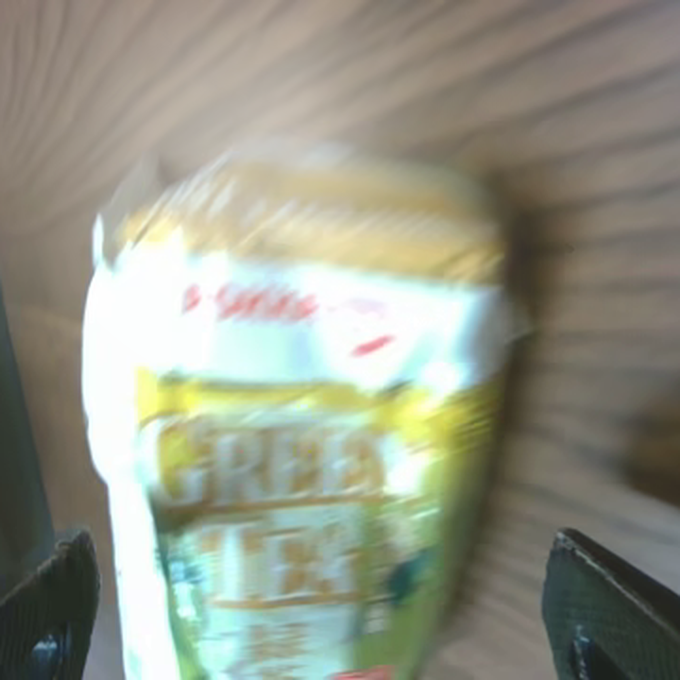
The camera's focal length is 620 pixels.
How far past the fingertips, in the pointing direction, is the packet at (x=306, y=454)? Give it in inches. about 0.6 in
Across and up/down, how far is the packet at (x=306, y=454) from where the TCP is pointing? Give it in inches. left 0.1 in, up 0.4 in
